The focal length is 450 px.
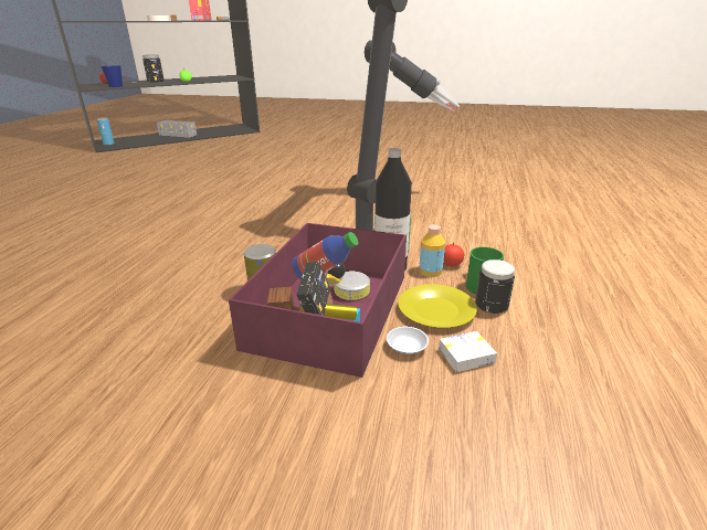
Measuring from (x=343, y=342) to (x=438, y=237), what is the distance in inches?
17.03

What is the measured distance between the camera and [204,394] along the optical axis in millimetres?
780

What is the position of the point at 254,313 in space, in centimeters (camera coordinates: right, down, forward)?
(-18.2, 8.9, 82.2)

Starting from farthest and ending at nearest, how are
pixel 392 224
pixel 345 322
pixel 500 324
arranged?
pixel 392 224 → pixel 500 324 → pixel 345 322

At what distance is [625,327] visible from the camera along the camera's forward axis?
946 millimetres

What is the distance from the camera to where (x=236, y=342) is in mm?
873

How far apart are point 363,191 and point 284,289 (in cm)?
43.6

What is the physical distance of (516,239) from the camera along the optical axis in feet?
4.37

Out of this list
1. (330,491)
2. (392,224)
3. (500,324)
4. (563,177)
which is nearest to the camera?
(330,491)

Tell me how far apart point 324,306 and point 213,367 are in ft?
0.78

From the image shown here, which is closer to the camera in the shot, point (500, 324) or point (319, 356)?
point (319, 356)

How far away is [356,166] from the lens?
2.02 meters

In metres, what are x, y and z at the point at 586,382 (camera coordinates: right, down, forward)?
(0.418, 0.212, 0.802)

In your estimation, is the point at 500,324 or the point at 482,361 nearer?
the point at 482,361

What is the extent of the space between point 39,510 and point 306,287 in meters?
0.49

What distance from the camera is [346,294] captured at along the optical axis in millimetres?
1027

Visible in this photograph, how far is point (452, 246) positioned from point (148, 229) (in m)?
0.94

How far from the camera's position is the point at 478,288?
0.99 meters

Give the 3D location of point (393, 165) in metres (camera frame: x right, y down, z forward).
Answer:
(0.094, -0.233, 1.037)

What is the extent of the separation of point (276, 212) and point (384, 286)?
29.17 inches

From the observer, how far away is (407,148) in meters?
2.29

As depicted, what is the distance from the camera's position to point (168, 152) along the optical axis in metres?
2.24

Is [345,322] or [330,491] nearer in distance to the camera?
[330,491]
